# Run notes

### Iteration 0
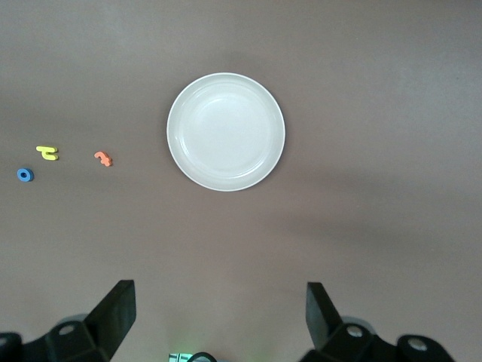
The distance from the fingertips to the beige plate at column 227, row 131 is 0.377 m.

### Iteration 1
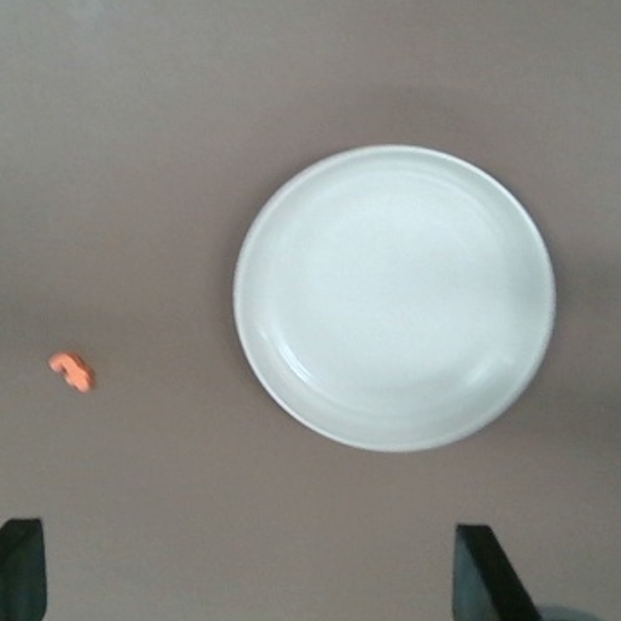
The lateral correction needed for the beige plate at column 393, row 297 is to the right.

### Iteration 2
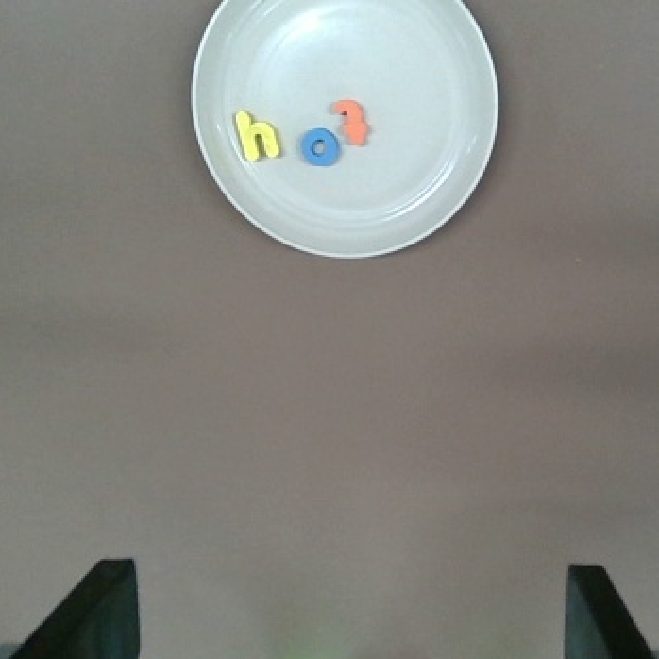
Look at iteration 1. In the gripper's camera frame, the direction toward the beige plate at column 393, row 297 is up.
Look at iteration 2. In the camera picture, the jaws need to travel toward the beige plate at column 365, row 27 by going up.
